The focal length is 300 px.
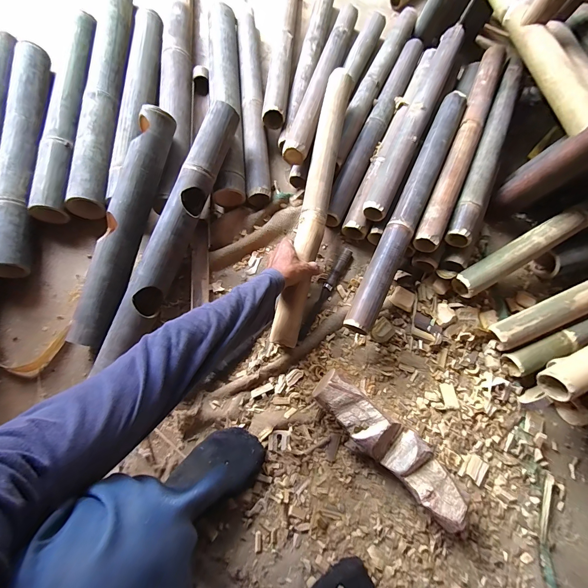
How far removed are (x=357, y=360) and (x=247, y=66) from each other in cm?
81.1

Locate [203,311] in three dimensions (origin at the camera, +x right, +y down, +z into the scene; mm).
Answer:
(-124, 24, 417)

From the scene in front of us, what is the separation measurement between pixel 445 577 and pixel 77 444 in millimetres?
654

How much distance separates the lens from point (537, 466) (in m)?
0.591

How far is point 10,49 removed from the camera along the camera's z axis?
0.752 metres

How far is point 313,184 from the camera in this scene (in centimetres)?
65.5

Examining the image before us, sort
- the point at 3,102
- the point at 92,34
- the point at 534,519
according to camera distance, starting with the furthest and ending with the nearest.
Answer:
the point at 92,34
the point at 3,102
the point at 534,519

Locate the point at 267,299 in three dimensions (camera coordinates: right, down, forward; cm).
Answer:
(-4.4, 0.8, 50.5)

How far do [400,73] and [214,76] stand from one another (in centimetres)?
50.4

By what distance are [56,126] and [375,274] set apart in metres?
0.789

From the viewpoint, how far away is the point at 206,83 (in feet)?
2.648

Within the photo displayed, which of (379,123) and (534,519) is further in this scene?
(379,123)

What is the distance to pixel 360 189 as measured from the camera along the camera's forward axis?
2.376ft

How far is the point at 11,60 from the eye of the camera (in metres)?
0.745

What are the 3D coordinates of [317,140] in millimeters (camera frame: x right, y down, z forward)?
(54, -345, 684)

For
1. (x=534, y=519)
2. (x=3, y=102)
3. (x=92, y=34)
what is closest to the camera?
(x=534, y=519)

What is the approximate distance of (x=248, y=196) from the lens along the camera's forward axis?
70.0cm

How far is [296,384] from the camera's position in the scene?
2.024 ft

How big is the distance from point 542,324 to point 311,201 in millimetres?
524

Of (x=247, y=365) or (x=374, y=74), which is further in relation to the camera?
(x=374, y=74)

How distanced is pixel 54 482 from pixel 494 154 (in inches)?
35.79

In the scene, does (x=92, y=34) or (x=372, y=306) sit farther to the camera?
(x=92, y=34)

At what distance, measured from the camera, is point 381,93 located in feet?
2.691
